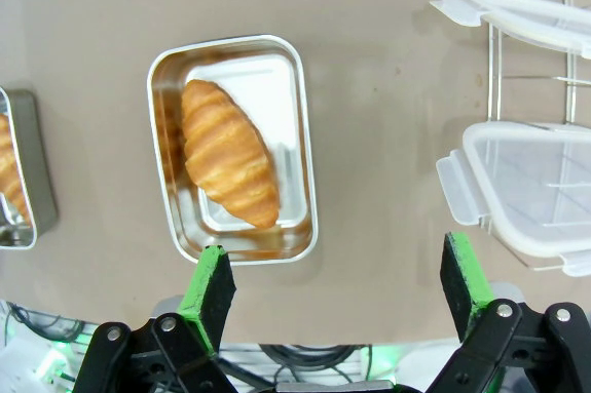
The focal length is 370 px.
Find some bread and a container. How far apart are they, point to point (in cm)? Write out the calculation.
Bread: at (229, 163), depth ≈ 29.5 cm
Container: at (19, 235), depth ≈ 35.7 cm
Offset across the image ≈ 33.4 cm
Depth offset = 35.7 - 29.5 = 6.2 cm
Total distance = √(offset across the image² + depth offset²) = √(33.4² + 6.2²) = 34.0 cm
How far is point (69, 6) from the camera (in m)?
0.307
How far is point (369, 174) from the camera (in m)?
0.344
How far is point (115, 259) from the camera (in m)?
0.368
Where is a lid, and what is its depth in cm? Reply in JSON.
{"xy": [519, 23], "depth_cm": 17.1}
